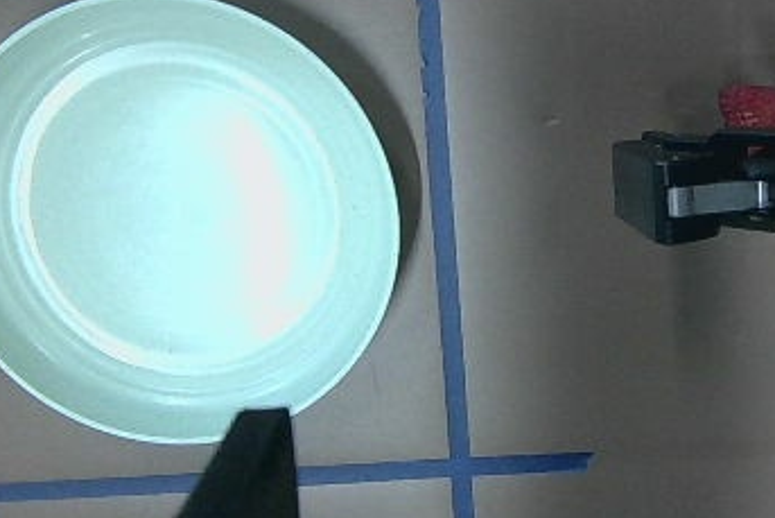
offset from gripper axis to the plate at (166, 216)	left 7.1 in, then down 1.6 in
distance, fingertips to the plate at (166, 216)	14.0 in
